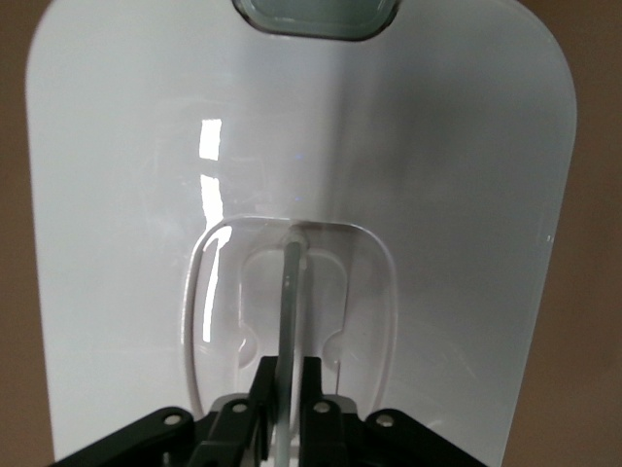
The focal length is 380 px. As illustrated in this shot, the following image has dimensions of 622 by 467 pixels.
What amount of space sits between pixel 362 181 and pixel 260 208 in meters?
0.06

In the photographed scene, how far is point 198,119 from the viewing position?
0.20 meters

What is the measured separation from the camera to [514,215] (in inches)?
8.75

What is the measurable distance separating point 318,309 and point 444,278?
0.08 meters

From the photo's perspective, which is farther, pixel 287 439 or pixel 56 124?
pixel 56 124

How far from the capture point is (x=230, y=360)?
230 mm

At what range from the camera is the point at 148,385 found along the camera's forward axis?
24.0cm

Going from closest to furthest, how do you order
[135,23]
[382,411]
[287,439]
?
1. [382,411]
2. [287,439]
3. [135,23]

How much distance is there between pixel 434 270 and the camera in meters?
0.23

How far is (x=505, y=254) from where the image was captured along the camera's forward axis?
22.7 cm

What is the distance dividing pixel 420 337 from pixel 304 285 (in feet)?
0.27

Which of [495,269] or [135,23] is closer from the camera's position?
[135,23]

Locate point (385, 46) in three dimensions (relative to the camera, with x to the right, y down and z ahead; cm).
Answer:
(3.7, -9.9, 19.4)

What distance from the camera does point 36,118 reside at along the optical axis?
7.62 inches

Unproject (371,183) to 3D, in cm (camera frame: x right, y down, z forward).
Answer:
(3.2, -3.0, 21.1)

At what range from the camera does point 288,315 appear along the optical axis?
174 mm

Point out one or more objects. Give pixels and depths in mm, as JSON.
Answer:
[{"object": "thin handle", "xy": [289, 303], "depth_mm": 178}]

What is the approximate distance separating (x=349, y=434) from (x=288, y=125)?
0.15m
